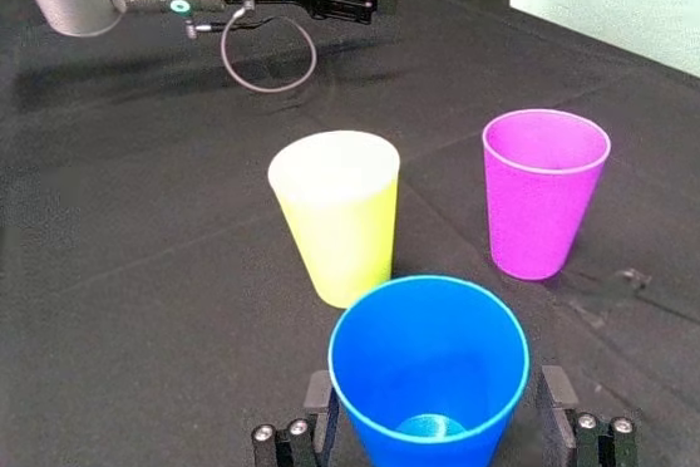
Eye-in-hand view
Question: Which has the larger depth value, the purple cup at pixel column 545, row 155 or the blue cup at pixel column 430, row 355?
Answer: the purple cup

Question: What would you say the width of the purple cup at pixel column 545, row 155 is?
Answer: ~0.052 m

Question: What would the purple cup at pixel column 545, row 155 measure tip to tip?
Answer: ~0.095 m

Question: distance the blue cup at pixel column 430, row 355 and the purple cup at pixel column 545, row 155
Answer: ~0.148 m

